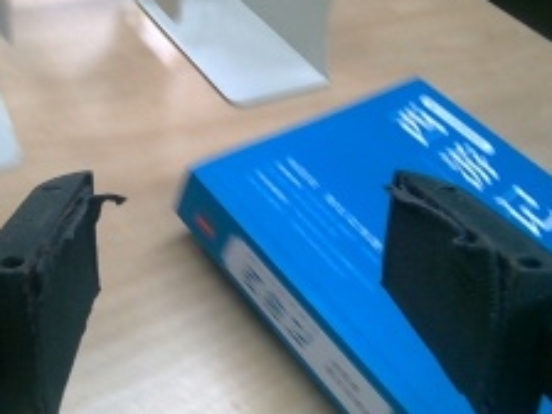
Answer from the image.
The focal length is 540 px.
The distance from the camera to pixel (533, 72) is 49 cm.
The distance between the lens and pixel (311, 193) is 24 cm.
Comparing how far pixel (380, 410) and pixel (121, 161) are from the camera, the nearer is pixel (380, 410).
The distance between the camera and pixel (321, 358) comes out to 20 cm.
The distance between the lens and pixel (237, 176) is 23 cm.
Pixel (486, 173) sits 29 cm from the camera.
From pixel (533, 72) to pixel (321, 358) it is 39 cm.
